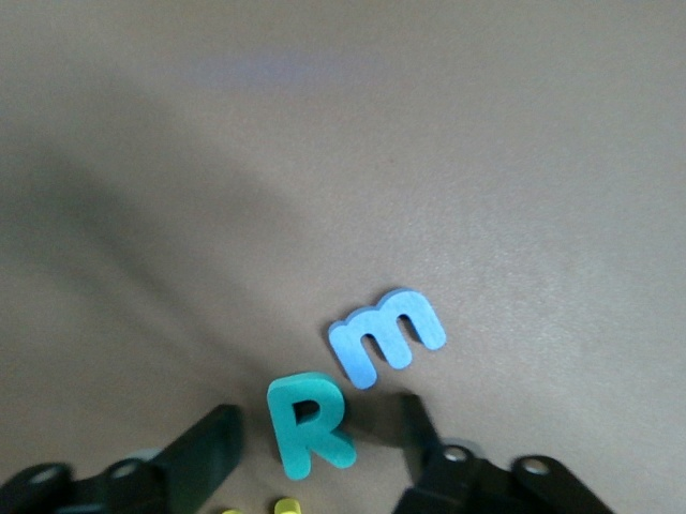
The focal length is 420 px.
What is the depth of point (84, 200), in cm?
14.2
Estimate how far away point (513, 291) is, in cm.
15.5
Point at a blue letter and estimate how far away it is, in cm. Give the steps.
Position in the image: (377, 321)
Edge pixels: (371, 308), (404, 367)
Size in pixels = sqrt((404 - 371)^2 + (367 - 308)^2) = 68 px
Actual size: about 2.5 cm
Distance = focal length * actual size / size in pixels = 420 * 2.5 / 68 = 15.4 cm
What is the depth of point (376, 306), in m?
0.148
